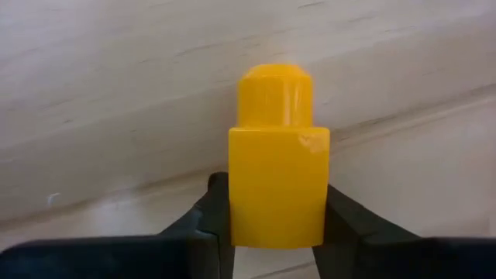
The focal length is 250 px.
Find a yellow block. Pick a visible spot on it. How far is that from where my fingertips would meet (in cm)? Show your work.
Where the fingertips would meet: at (273, 185), depth ≈ 11.0 cm
Yellow block: at (277, 146), depth ≈ 7.8 cm
Forward = object depth - fingertip depth = 7.8 - 11.0 = -3.2 cm
Right of the fingertips ≈ -0.2 cm
Down from the fingertips ≈ -1.8 cm
Distance = √(forward² + right² + down²) = √((-3.2)² + (-0.2)² + (-1.8)²) = 3.7 cm
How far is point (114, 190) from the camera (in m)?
0.104
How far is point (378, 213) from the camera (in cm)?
11.0
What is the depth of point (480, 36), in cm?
10.0
